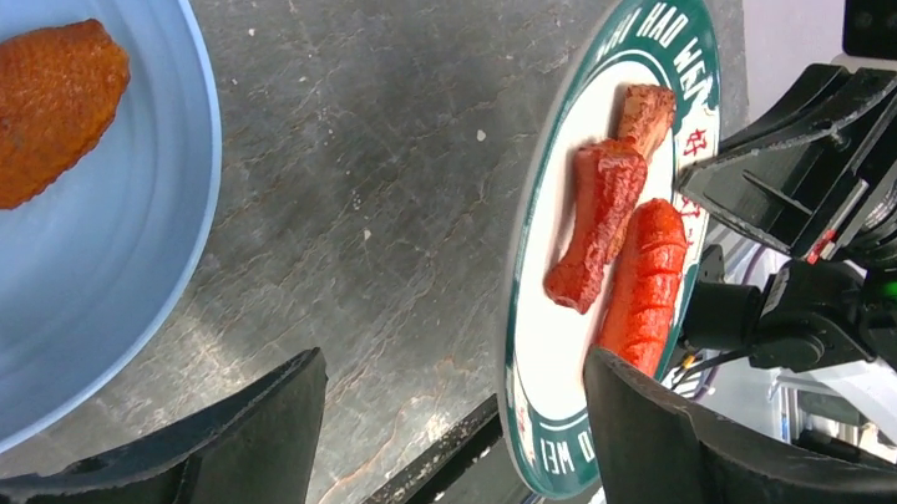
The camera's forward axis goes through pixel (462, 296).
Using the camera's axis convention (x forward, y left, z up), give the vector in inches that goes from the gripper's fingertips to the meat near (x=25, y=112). [0.0, 4.7, 2.8]
